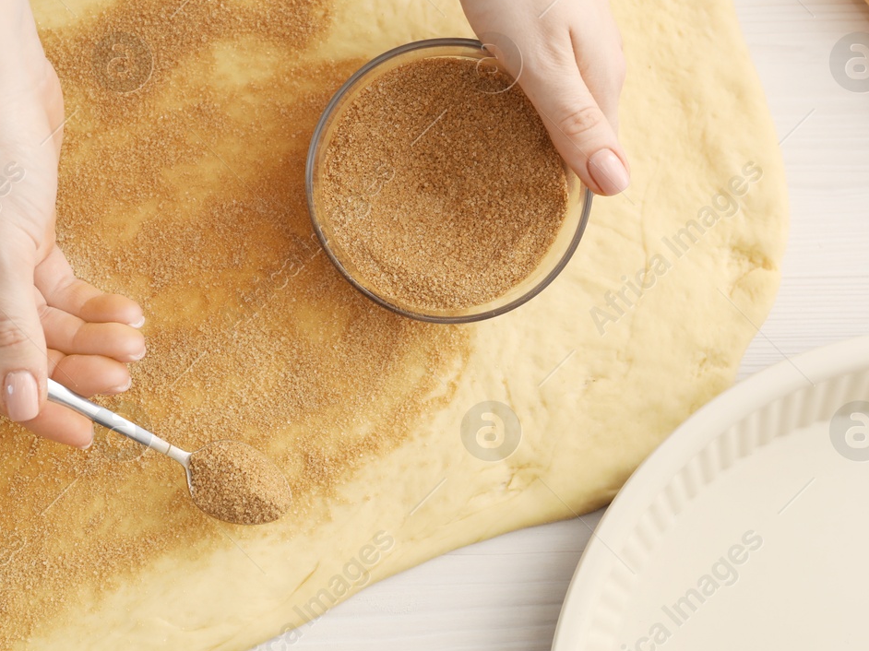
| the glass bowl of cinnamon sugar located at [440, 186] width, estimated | 10.3 centimetres |
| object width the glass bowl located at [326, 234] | 10.3 centimetres |
